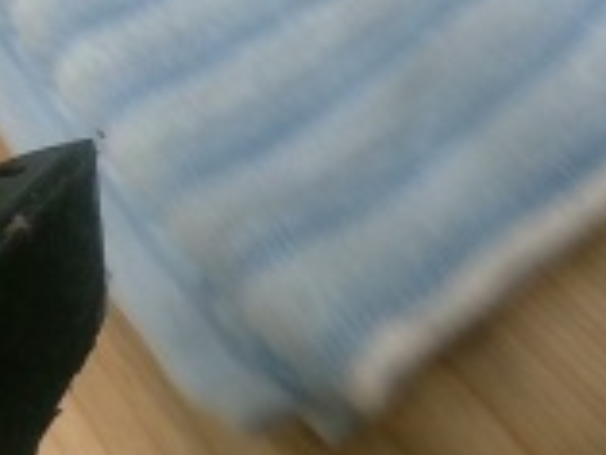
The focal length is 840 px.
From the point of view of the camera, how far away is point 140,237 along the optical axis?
0.470ft

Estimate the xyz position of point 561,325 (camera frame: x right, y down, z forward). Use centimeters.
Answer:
(4.5, 1.7, 14.4)

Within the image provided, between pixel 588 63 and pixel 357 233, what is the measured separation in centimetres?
5.3

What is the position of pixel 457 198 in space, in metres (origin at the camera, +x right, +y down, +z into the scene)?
(0.026, -0.005, 0.138)

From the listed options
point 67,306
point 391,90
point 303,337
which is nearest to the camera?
point 67,306

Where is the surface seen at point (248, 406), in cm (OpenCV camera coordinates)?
(-0.8, 2.8, 13.5)

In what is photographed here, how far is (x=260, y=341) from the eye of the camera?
0.432 feet

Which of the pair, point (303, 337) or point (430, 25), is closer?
point (303, 337)

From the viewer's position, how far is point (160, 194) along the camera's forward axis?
140 millimetres

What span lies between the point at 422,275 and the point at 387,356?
14 millimetres

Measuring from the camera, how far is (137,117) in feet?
0.478

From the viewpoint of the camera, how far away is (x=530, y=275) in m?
0.148

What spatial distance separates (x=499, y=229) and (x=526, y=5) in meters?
0.045

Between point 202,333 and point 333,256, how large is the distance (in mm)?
25

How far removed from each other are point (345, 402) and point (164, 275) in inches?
1.45

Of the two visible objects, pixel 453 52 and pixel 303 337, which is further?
pixel 453 52

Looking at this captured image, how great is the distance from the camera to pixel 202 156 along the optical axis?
0.142 m

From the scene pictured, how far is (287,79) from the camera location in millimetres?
149

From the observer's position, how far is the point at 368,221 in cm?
13.6

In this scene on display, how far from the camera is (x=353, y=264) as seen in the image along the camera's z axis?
0.430ft

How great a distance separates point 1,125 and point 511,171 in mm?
97

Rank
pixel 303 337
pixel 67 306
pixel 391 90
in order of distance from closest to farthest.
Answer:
pixel 67 306, pixel 303 337, pixel 391 90
